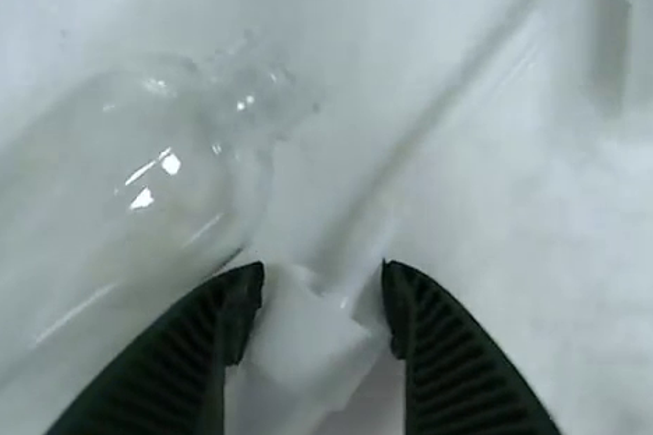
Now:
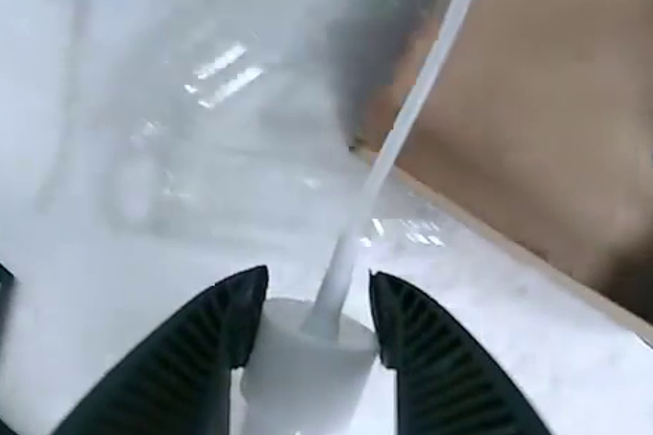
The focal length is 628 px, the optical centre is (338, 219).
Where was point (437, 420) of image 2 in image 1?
on the gripper
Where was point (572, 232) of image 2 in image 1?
out of view
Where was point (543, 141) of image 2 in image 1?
out of view
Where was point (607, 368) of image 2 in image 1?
out of view
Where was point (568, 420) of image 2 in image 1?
out of view
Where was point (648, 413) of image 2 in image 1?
out of view
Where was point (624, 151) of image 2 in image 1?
out of view
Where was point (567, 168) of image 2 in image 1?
out of view
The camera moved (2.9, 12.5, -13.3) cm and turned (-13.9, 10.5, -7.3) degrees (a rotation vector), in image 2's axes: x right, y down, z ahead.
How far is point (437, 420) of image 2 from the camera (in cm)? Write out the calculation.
Same point in image 1: it moves with the camera, so can't triangulate
Depth by eye ≈ 9.4 cm
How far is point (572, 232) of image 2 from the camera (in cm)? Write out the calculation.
Same point in image 1: out of view, so can't triangulate
Depth by eye ≈ 26.3 cm
